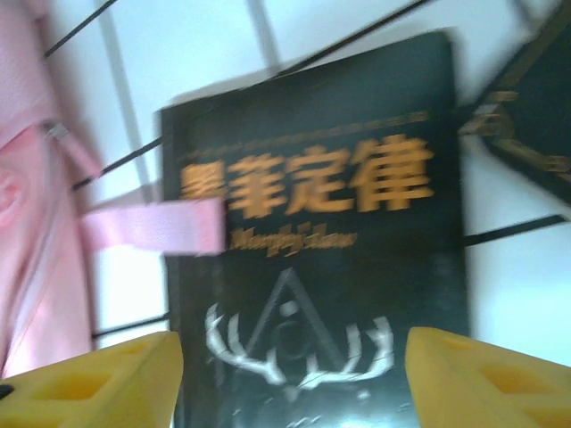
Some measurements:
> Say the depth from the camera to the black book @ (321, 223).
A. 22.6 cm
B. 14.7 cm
B. 14.7 cm
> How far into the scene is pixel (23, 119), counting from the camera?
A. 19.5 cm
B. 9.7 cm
A. 19.5 cm
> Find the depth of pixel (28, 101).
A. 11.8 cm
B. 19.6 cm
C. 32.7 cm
B. 19.6 cm
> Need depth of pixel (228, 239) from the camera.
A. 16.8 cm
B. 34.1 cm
A. 16.8 cm
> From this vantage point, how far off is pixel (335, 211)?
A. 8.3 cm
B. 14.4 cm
B. 14.4 cm
